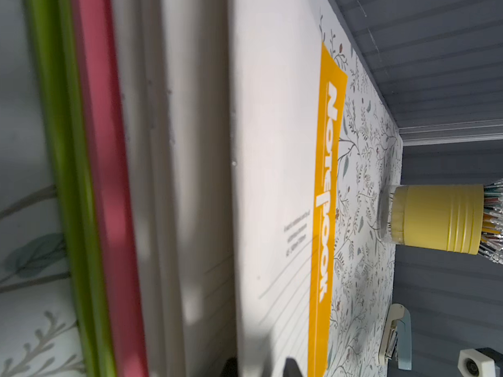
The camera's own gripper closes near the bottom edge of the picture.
### Say how the jaws should travel, in their own frame, to arrive at the cover at [272, 186]. [cm] Tell me briefly.
Head 0.4 centimeters right, 5.4 centimeters up and 2.8 centimeters forward.

